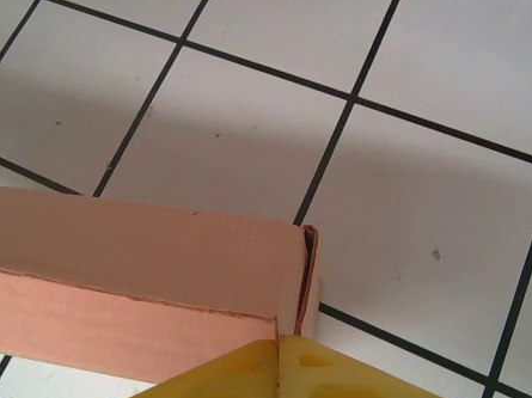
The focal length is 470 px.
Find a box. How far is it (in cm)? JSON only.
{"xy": [142, 293], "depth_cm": 9.9}
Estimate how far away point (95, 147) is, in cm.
24.8
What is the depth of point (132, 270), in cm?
10.4
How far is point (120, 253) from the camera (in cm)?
10.9
